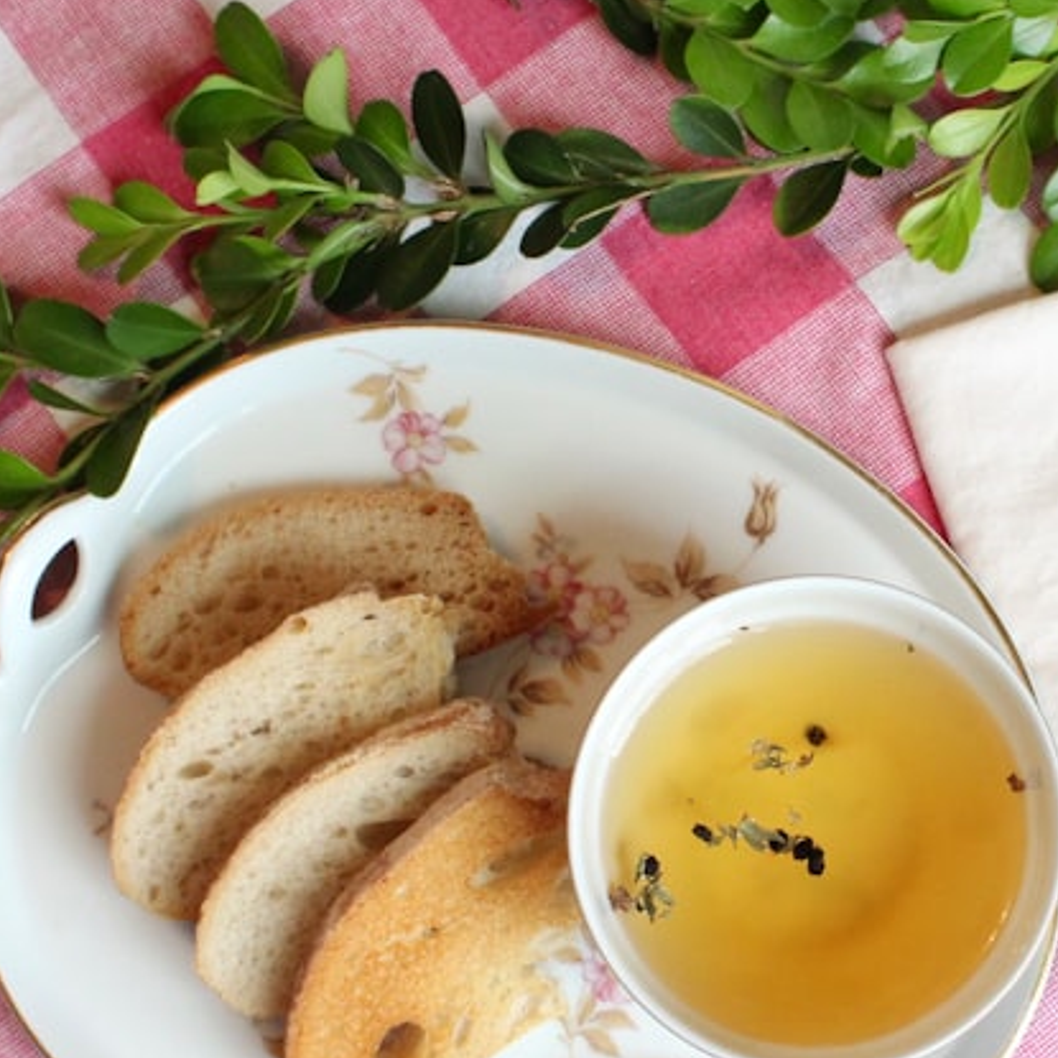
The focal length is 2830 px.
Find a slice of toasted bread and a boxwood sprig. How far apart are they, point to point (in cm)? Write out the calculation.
Slice of toasted bread: pixel (314, 567), depth ≈ 54.8 cm
Boxwood sprig: pixel (758, 95), depth ≈ 54.8 cm
Difference in the image plane ≈ 12.6 cm
Depth difference = 54.8 − 54.8 = 0.0 cm
Total distance = √(difference in the image plane² + depth difference²) = √(12.6² + 0.0²) = 12.6 cm
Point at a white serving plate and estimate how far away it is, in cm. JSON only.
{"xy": [623, 569], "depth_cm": 55.8}
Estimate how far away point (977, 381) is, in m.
0.568
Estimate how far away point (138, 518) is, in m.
0.548
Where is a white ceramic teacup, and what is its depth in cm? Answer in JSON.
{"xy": [824, 824], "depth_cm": 52.5}
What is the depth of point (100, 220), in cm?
54.0
